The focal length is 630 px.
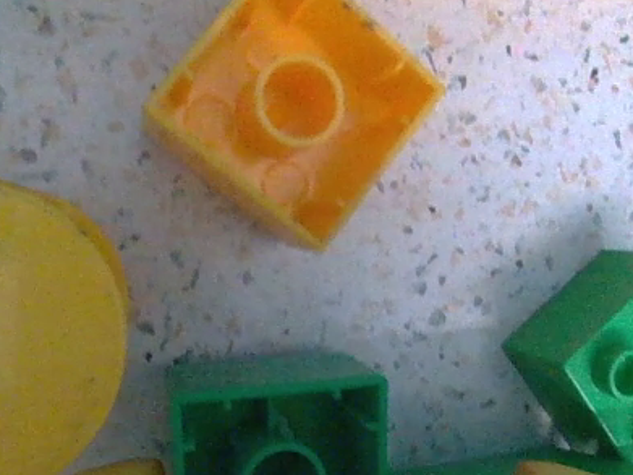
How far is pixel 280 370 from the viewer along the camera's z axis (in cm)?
9.8

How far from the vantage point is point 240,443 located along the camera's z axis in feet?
0.308

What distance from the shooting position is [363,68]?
3.90 inches

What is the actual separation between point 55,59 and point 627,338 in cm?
10.8

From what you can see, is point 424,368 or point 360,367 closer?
point 360,367

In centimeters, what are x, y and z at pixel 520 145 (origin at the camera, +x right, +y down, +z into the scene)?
(4.1, -1.8, 12.5)

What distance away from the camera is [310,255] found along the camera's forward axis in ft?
0.374

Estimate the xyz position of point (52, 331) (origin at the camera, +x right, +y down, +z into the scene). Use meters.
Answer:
(-0.031, 0.011, 0.073)

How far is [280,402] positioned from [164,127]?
0.047m

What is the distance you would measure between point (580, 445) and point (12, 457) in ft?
0.344

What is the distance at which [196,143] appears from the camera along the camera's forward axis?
85 mm

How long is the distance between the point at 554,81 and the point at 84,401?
10.5 centimetres

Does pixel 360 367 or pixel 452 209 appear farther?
pixel 452 209

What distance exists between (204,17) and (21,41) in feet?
0.095

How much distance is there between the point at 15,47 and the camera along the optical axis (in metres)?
0.100

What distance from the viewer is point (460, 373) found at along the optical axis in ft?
0.403

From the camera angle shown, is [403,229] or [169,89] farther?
[403,229]

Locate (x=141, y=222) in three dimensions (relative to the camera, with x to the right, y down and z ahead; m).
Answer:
(-0.029, -0.002, 0.106)

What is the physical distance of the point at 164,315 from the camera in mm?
107

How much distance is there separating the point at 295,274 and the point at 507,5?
0.219ft

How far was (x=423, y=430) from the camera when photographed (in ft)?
0.397
